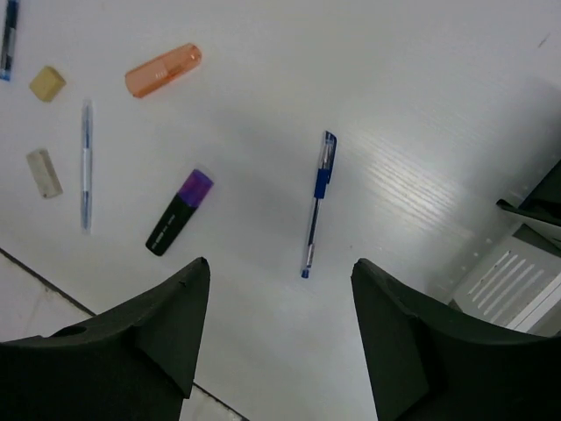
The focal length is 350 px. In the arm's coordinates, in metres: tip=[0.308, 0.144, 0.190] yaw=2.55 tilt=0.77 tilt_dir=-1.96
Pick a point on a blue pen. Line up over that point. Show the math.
Blue pen: pixel (317, 202)
Where the gripper would land: (322, 214)
Offset right in the image: about -0.005 m
Offset up in the image: about 0.012 m
Image right, in the arm's axes = (cos(yaw), sin(yaw)) = (cos(2.55), sin(2.55)) = (-0.830, 0.558)
Image up, in the arm's axes = (-sin(yaw), cos(yaw)) = (-0.558, -0.830)
Move = offset right * image right + offset up * image up = -0.005 * (-0.830, 0.558) + 0.012 * (-0.558, -0.830) = (-0.003, -0.013) m
Goal = tip + move = (0.308, 0.144) + (-0.003, -0.013) = (0.305, 0.131) m
Distance to move = sqrt((-0.003)^2 + (-0.013)^2) = 0.013 m
Already lined up (within 0.02 m)? 0.013 < 0.02, so yes
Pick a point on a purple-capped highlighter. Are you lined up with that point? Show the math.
Purple-capped highlighter: pixel (180, 224)
Where the gripper would land: (322, 214)
Offset right in the image: about -0.151 m
Offset up in the image: about -0.012 m
Image right, in the arm's axes = (cos(yaw), sin(yaw)) = (cos(2.55), sin(2.55)) = (-0.830, 0.558)
Image up, in the arm's axes = (-sin(yaw), cos(yaw)) = (-0.558, -0.830)
Move = offset right * image right + offset up * image up = -0.151 * (-0.830, 0.558) + (-0.012) * (-0.558, -0.830) = (0.132, -0.074) m
Goal = tip + move = (0.308, 0.144) + (0.132, -0.074) = (0.440, 0.070) m
Distance to move = sqrt(0.132^2 + (-0.074)^2) = 0.151 m
Lined up (within 0.02 m)? 0.151 >= 0.02, so no
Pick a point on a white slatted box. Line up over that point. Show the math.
White slatted box: pixel (517, 279)
Where the gripper would land: (322, 214)
Offset right in the image: about 0.144 m
Offset up in the image: about -0.035 m
Image right, in the arm's axes = (cos(yaw), sin(yaw)) = (cos(2.55), sin(2.55)) = (-0.830, 0.558)
Image up, in the arm's axes = (-sin(yaw), cos(yaw)) = (-0.558, -0.830)
Move = offset right * image right + offset up * image up = 0.144 * (-0.830, 0.558) + (-0.035) * (-0.558, -0.830) = (-0.100, 0.109) m
Goal = tip + move = (0.308, 0.144) + (-0.100, 0.109) = (0.208, 0.253) m
Distance to move = sqrt((-0.100)^2 + 0.109^2) = 0.148 m
Already lined up (within 0.02 m)? 0.148 >= 0.02, so no
